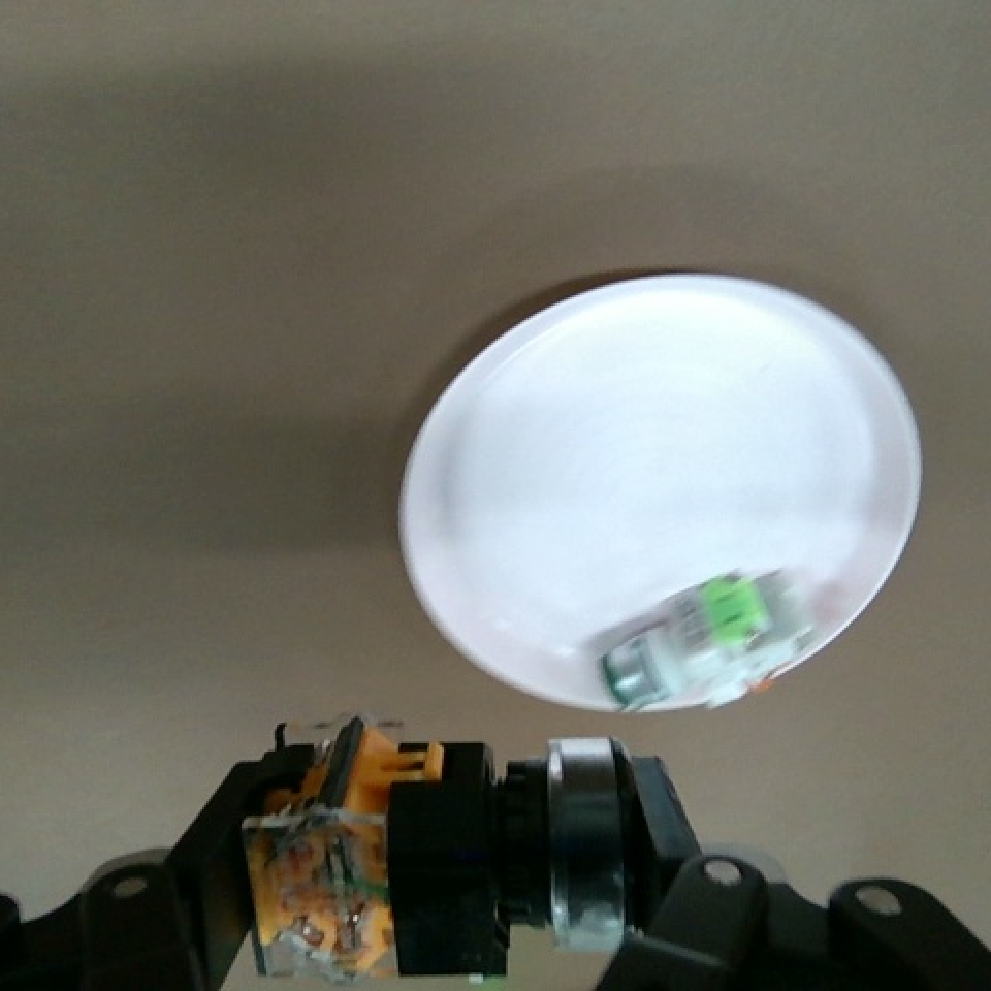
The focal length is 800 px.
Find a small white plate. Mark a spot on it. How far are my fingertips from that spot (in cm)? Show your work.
Where the fingertips would meet: at (447, 789), depth ≈ 16.4 cm
Small white plate: at (672, 432), depth ≈ 28.7 cm
Ahead = object depth − fingertip depth = 28.7 − 16.4 = 12.3 cm
Right of the fingertips ≈ 7.2 cm
Down from the fingertips ≈ -8.3 cm
Straight-line distance = √(ahead² + right² + down²) = √(12.3² + 7.2² + (-8.3)²) = 16.5 cm
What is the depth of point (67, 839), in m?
0.41
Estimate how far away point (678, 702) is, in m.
0.32
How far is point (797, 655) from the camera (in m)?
0.30
